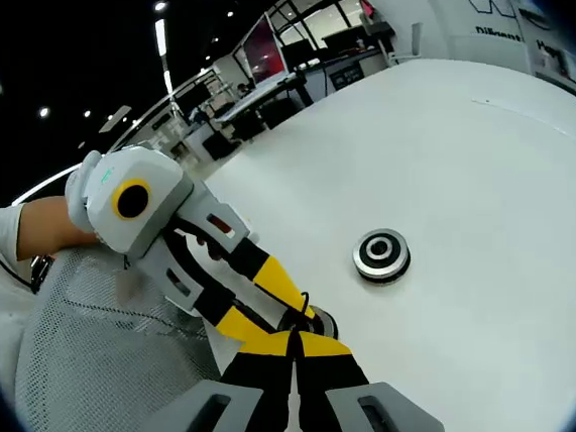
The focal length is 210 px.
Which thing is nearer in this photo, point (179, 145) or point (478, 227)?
point (478, 227)

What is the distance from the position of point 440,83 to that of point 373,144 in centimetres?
37.3

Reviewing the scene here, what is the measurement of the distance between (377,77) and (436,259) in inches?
28.82

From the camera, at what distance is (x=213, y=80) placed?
4332mm

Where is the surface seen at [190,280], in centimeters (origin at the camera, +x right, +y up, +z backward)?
(-6.7, -4.3, -13.0)

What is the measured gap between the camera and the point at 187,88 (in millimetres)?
4216

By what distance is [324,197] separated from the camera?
0.247 m

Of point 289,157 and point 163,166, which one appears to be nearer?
point 163,166

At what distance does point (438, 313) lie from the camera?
104mm

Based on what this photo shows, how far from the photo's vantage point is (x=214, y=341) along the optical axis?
6.75 inches

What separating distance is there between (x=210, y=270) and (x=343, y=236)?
0.553ft

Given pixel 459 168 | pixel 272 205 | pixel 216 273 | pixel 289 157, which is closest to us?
pixel 459 168

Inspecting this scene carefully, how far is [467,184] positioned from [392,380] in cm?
18.9

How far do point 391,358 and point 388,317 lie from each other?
0.030 meters

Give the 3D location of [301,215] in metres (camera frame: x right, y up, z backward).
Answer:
(0.015, 0.001, -0.243)

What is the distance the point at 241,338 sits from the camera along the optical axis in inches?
4.60

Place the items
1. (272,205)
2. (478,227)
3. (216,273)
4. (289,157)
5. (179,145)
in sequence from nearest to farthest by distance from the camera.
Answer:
(478,227), (216,273), (272,205), (289,157), (179,145)

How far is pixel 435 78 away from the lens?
1.325 feet

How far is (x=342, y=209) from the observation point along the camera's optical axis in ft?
0.715

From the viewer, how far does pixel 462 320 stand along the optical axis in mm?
90

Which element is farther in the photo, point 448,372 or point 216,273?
point 216,273

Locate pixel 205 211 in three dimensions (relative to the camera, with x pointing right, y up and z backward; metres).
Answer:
(-0.060, 0.004, -0.147)

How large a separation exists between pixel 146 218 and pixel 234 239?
63 mm
